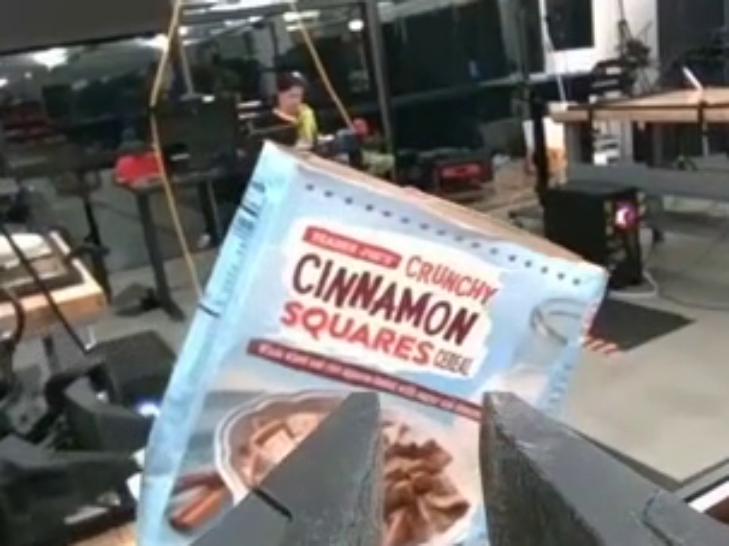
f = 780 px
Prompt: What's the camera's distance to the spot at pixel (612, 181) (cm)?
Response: Approximately 345.3 centimetres

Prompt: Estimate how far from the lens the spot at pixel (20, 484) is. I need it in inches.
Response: Approximately 17.2 inches

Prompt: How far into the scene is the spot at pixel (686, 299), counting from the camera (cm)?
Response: Approximately 329.1 centimetres

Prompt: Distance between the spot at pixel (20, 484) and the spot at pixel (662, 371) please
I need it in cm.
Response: Approximately 256.6 centimetres

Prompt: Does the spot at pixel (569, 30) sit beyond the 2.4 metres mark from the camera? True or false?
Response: True

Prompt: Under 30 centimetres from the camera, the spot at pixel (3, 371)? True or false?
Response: False

